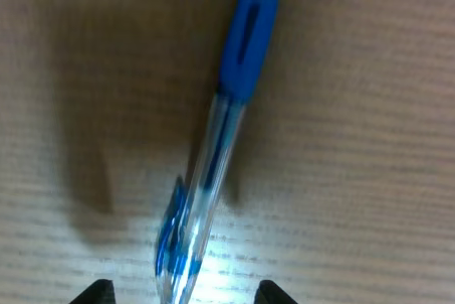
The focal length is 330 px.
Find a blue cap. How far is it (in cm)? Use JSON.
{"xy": [254, 16], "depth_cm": 9.0}
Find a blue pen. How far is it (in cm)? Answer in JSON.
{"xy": [183, 238], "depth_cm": 11.5}
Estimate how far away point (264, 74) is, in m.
0.103
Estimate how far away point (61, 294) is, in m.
0.125
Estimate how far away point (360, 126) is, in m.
0.110
